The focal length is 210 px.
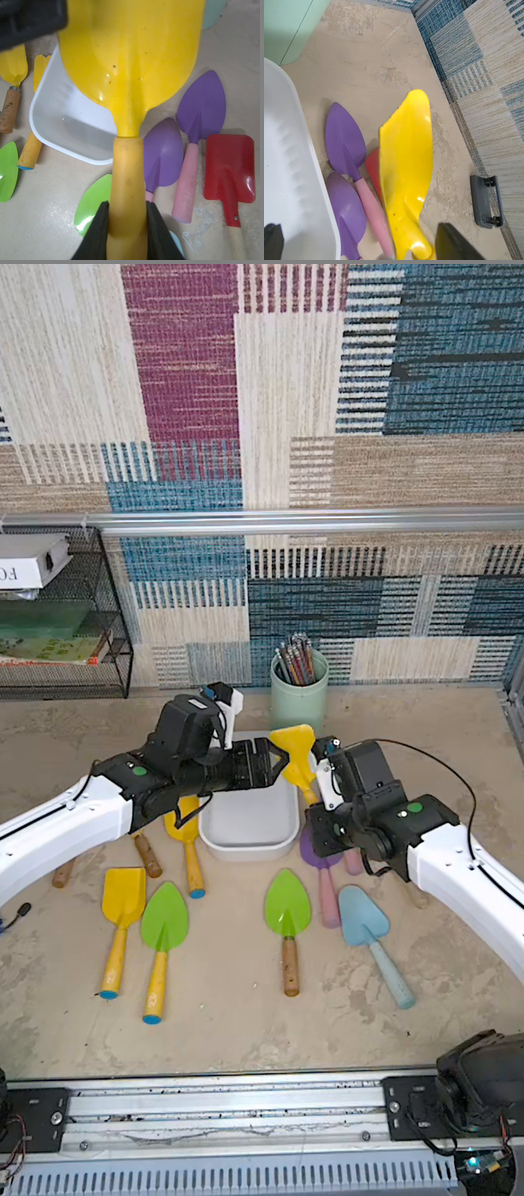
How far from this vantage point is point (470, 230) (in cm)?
47.8

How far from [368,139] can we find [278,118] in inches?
6.12

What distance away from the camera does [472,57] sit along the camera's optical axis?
1.937ft

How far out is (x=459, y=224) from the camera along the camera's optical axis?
0.461 m

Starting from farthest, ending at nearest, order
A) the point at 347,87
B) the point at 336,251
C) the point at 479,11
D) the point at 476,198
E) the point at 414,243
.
the point at 479,11, the point at 476,198, the point at 347,87, the point at 336,251, the point at 414,243

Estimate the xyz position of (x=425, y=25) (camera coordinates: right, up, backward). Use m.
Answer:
(0.094, 0.311, -0.653)

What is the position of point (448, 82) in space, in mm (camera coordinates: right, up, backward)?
(157, 135, -645)

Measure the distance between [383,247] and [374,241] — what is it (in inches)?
0.58

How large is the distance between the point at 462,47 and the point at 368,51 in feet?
0.987

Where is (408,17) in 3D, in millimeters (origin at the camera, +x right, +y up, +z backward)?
(37, 299, -580)

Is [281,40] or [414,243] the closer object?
[414,243]

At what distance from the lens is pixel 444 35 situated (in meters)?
0.625

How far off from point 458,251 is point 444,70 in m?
0.617

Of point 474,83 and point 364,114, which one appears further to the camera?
point 474,83

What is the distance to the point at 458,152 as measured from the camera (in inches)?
21.21

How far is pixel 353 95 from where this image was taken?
367mm

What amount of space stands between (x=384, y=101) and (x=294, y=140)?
0.693 ft

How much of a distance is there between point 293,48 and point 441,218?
38.6 centimetres

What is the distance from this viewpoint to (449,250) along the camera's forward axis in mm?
82

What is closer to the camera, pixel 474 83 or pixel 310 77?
pixel 310 77

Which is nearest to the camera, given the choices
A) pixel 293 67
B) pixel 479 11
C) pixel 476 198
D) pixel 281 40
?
pixel 281 40

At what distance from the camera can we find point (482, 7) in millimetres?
547

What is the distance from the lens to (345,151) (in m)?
0.321
